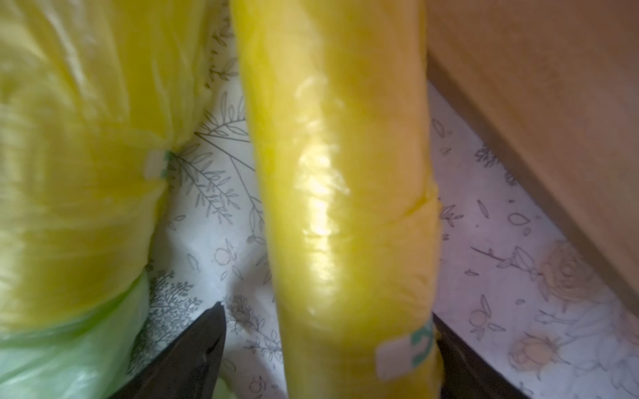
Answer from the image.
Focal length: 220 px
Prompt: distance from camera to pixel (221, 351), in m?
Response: 0.092 m.

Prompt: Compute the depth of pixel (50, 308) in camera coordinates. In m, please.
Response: 0.062 m.

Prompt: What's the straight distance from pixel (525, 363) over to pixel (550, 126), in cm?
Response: 9.9 cm.

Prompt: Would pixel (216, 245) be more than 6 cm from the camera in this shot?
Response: Yes.

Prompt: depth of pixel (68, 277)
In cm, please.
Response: 6.2 cm.

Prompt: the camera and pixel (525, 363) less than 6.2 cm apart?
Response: No.

